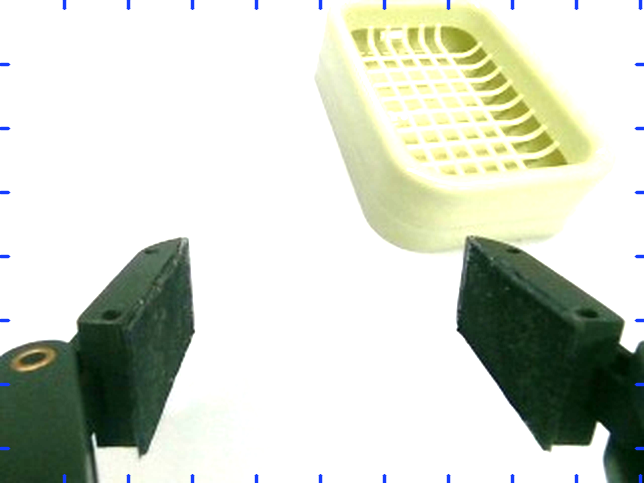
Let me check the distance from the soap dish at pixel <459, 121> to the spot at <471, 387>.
11.1 centimeters

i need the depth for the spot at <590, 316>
7.3 centimeters

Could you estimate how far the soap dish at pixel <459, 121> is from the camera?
19.2 centimeters

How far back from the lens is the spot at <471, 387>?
13.7 centimeters

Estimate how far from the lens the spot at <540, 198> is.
15.6 centimeters

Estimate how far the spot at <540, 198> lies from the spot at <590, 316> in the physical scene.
9.3 centimeters

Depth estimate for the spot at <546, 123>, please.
18.1 centimeters

